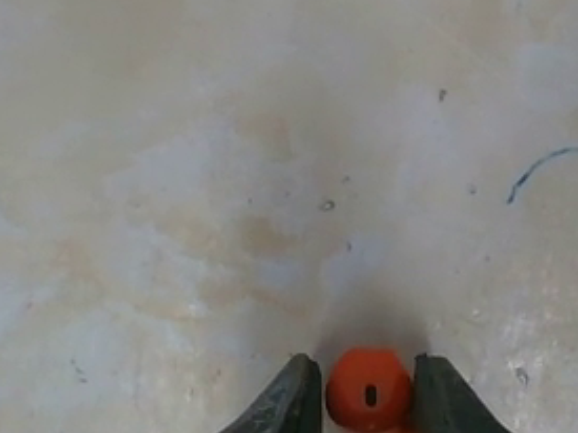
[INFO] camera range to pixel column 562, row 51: 14.7 cm
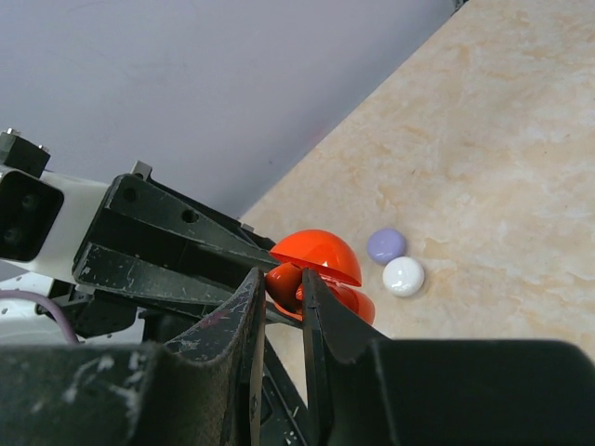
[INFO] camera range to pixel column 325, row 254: 15.0 cm
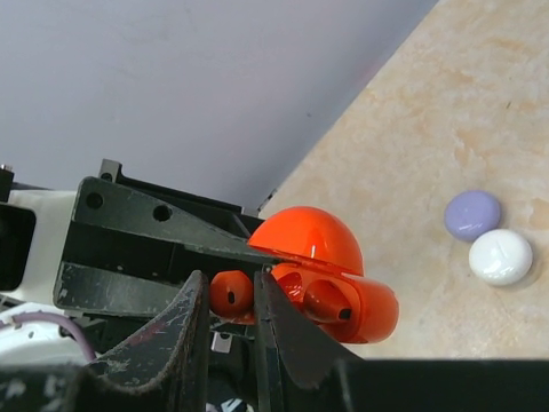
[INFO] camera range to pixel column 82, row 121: 59.3 cm
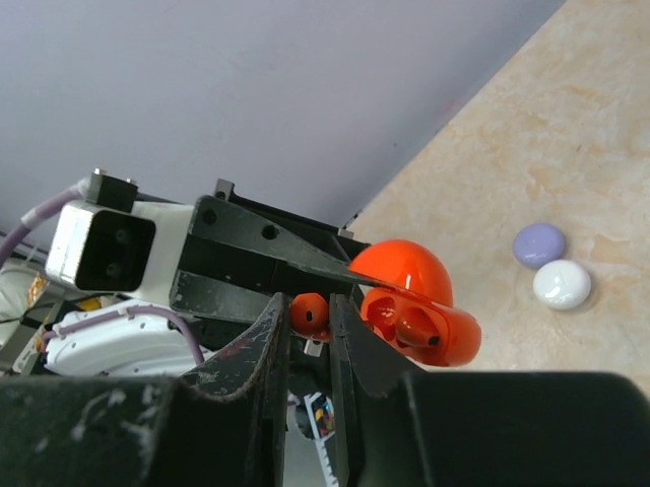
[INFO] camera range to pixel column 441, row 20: 60.2 cm
